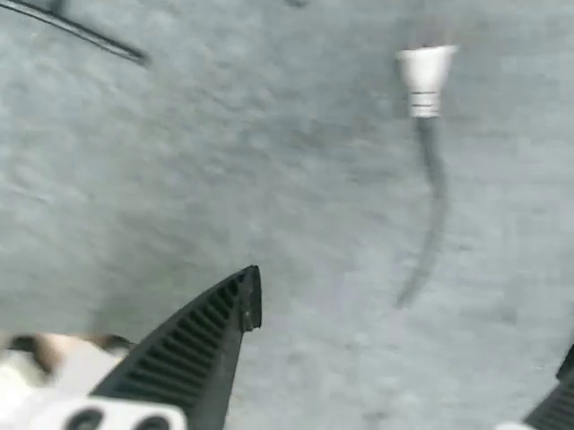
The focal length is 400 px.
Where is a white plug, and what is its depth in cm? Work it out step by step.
Location: (425, 64)
Endpoints: (426, 46), (433, 116)
Span in the image = √((433 − 426)² + (116 − 46)²) = 70 px
Real span ≈ 4.0 cm
Depth = focal length × real span / span in the image = 400 × 4.0 / 70 = 22.9 cm
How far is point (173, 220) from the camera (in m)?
0.230
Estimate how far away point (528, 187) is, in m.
0.274
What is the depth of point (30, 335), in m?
0.228
